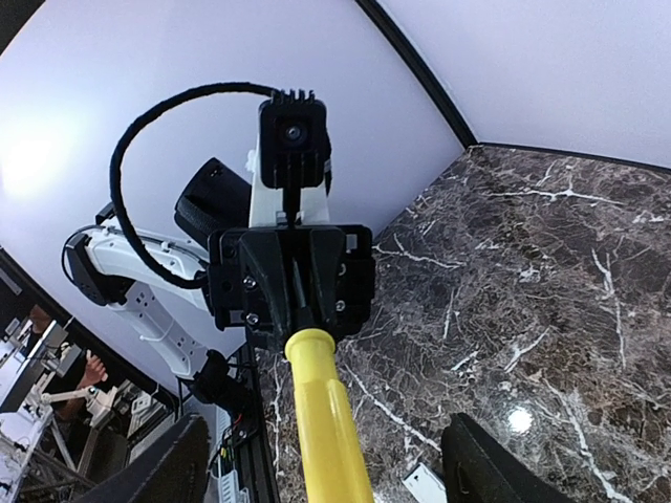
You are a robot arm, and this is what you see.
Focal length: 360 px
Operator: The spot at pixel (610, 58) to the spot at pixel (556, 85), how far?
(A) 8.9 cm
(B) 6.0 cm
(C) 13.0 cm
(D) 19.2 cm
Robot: (C)
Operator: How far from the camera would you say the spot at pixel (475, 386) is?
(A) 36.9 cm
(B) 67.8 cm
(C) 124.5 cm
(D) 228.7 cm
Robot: (A)
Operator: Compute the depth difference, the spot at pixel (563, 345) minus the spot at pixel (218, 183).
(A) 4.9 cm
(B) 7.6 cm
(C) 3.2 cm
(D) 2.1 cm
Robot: (A)
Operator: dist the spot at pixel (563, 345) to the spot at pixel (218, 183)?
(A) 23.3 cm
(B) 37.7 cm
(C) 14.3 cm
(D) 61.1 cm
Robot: (B)
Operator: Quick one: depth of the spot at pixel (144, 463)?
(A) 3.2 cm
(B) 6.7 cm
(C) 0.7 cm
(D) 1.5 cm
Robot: (B)
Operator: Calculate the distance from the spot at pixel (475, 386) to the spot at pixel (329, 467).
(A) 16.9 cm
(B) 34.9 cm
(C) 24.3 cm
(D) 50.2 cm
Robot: (B)
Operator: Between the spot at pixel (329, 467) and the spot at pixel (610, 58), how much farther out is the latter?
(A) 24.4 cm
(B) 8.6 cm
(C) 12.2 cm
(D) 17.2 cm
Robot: (A)
